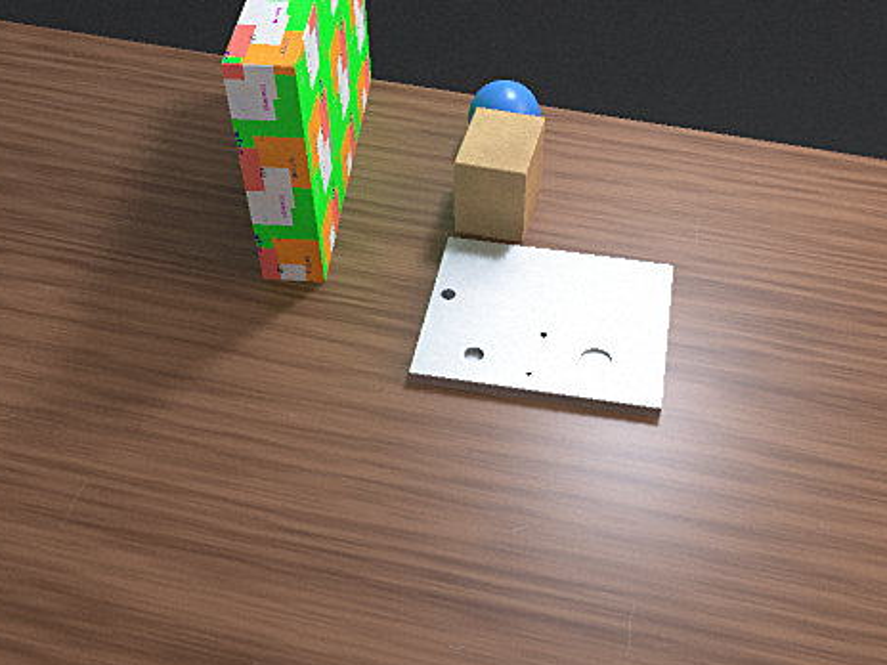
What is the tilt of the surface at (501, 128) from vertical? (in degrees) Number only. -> 90
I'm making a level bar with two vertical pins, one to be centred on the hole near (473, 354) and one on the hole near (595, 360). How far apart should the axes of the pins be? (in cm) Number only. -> 8
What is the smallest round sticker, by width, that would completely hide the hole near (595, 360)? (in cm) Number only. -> 2
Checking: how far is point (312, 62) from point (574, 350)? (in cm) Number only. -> 25
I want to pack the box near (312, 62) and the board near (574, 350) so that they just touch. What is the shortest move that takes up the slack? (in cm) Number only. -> 8
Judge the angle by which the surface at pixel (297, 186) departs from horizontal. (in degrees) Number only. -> 90
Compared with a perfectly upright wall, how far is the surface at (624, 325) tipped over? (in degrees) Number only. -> 90
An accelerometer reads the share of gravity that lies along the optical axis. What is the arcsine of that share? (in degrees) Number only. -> 47
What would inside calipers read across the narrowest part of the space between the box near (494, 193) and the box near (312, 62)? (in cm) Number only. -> 9
